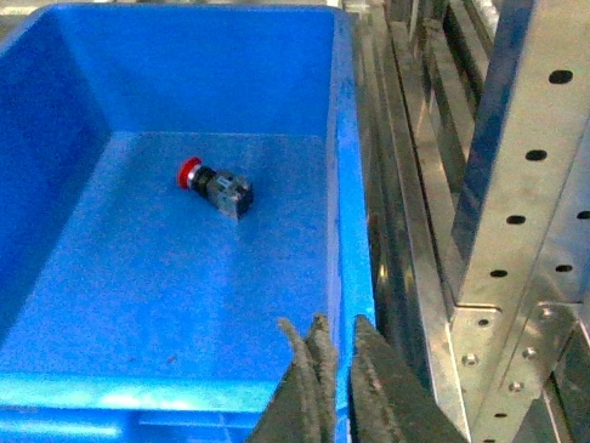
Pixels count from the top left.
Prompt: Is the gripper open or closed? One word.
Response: Closed

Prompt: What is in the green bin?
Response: The bin is actually blue, and it holds a small black object with a red end.

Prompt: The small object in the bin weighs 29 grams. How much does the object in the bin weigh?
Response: It weighs 29 grams.

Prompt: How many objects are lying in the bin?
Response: Just one

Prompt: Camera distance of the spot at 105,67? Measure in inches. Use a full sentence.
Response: The distance between the camera and the spot at 105,67 comes out to 23.6 in.

